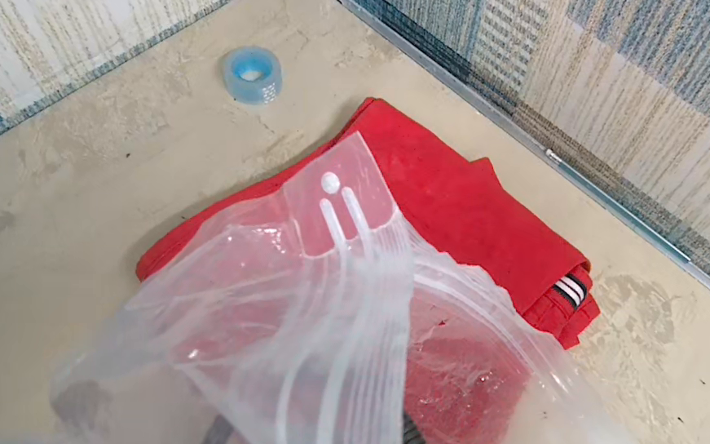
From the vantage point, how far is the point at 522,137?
566 millimetres

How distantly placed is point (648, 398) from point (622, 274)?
0.108 m

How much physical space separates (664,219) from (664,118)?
110 mm

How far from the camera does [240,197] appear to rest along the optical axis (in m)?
0.498

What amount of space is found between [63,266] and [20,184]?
0.271 feet

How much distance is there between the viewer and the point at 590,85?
0.506m

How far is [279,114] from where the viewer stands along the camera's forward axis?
0.553 m

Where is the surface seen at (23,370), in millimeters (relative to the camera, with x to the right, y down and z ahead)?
(-225, 101, 428)

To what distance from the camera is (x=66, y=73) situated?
0.566 meters

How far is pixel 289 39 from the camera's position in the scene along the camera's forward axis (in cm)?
60.5

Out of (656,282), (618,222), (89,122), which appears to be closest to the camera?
(656,282)

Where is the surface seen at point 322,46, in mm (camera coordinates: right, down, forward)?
(-27, -167, 601)

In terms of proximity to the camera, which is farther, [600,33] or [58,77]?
[58,77]

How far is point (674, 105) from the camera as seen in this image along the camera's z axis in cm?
44.7

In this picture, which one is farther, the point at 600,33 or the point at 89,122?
the point at 89,122

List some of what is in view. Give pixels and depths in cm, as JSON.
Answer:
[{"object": "red trousers", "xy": [468, 199], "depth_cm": 45.4}]

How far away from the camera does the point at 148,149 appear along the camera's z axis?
52.7cm

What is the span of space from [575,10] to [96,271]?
44.7 centimetres
